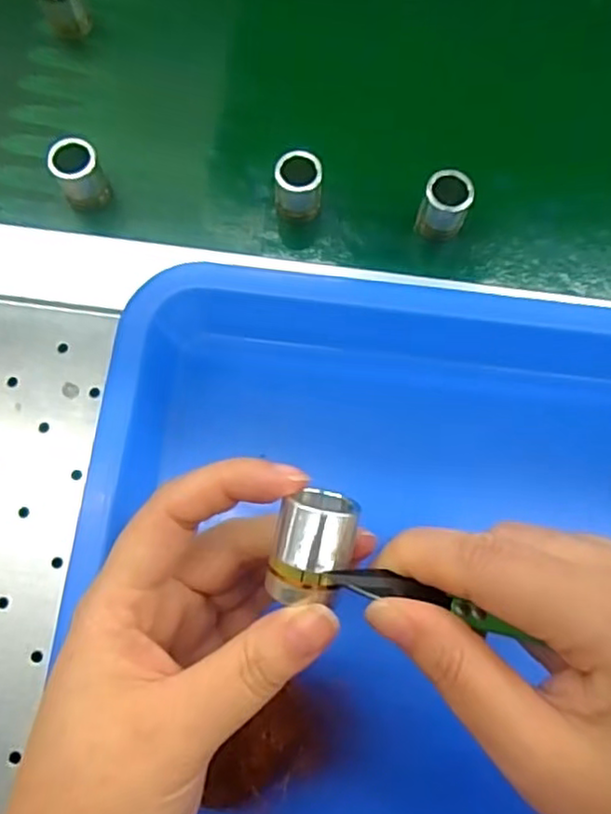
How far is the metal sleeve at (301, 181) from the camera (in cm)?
33.1
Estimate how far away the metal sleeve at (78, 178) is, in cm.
33.0
